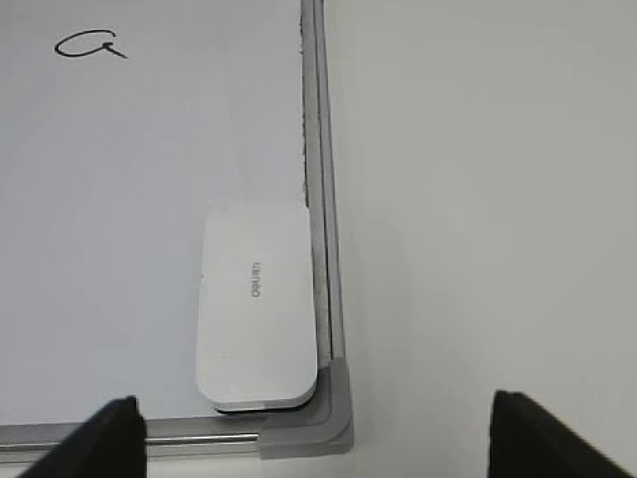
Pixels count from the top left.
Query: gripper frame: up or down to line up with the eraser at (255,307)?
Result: Down.
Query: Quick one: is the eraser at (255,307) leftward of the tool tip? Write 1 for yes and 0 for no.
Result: 1
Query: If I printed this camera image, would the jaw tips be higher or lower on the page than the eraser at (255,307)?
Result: Lower.
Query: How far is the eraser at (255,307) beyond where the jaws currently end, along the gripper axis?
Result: 0.213 m.
